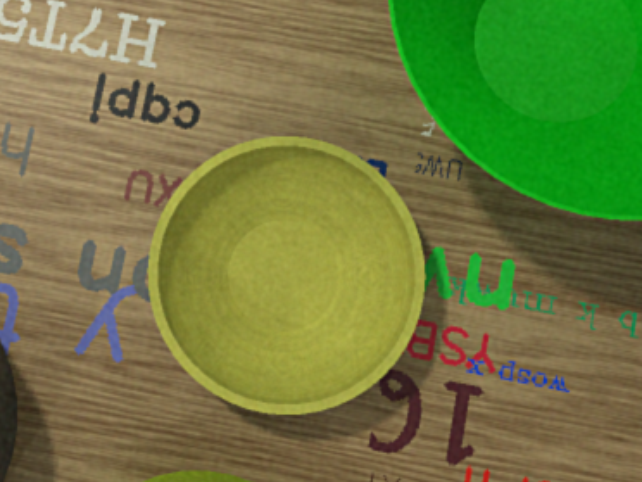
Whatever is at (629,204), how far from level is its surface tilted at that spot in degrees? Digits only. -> 57
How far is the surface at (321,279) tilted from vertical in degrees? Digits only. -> 90
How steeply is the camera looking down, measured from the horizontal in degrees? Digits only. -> 84
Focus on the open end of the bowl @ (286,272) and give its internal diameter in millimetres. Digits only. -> 85
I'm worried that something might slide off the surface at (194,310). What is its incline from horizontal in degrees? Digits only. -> 42
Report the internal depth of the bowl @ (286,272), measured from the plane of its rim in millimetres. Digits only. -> 25
